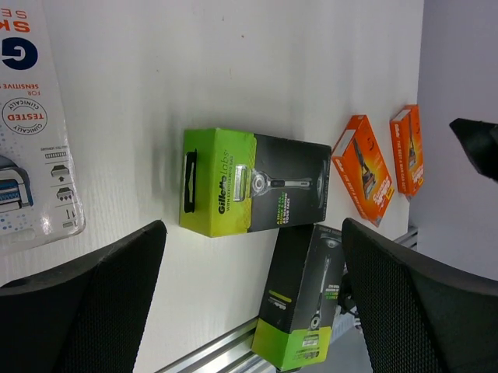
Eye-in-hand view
(1) The small white pack sits on which side of the fingers, left or right?
Solution: left
(2) How far away from the viewer does the small white pack sit, in cm?
Solution: around 20.5cm
